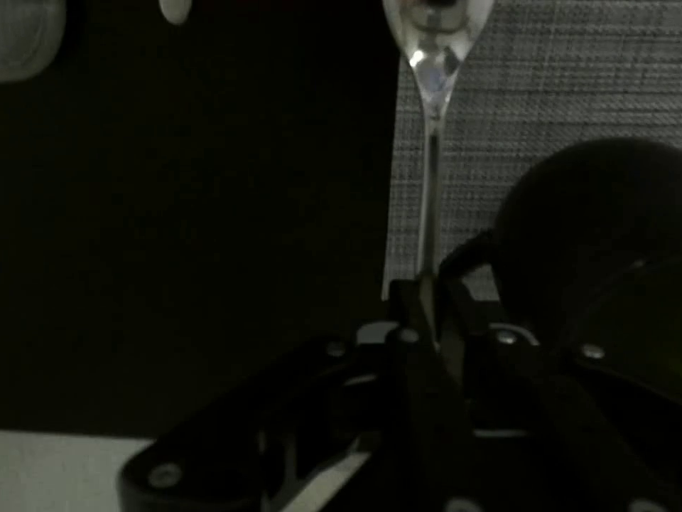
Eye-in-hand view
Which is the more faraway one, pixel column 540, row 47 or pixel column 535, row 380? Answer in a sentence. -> Pixel column 540, row 47 is further.
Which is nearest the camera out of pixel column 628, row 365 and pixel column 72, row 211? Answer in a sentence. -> Pixel column 628, row 365 is closer.
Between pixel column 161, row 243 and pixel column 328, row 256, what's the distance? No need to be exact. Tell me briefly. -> Looks like 94 mm.
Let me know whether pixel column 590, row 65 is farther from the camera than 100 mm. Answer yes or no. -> yes
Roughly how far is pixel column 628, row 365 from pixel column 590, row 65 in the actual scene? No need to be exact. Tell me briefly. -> Roughly 175 mm.
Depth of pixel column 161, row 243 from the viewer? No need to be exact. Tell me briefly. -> Depth: 290 mm.
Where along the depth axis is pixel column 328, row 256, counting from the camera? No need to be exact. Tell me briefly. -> Depth: 297 mm.
